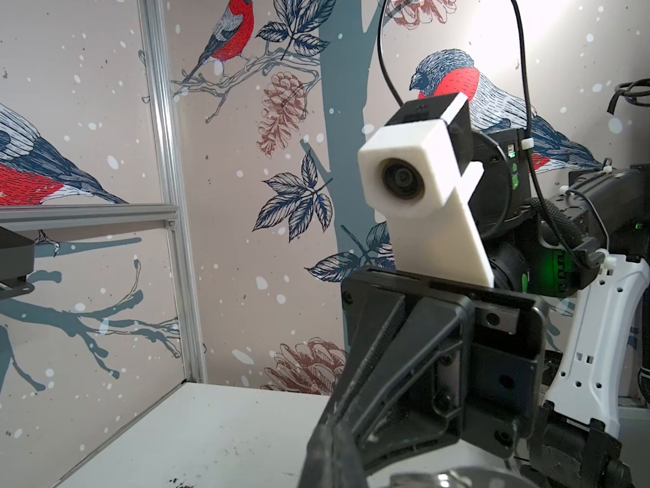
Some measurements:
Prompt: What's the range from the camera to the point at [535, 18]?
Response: Roughly 58.0 centimetres from the viewpoint.

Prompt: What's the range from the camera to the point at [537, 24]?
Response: Roughly 58.1 centimetres from the viewpoint.

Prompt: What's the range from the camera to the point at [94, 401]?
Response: Roughly 63.5 centimetres from the viewpoint.

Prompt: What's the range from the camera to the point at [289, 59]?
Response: Roughly 69.7 centimetres from the viewpoint.

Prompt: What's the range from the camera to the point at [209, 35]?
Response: Roughly 74.7 centimetres from the viewpoint.

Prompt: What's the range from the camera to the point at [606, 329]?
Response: Roughly 36.5 centimetres from the viewpoint.

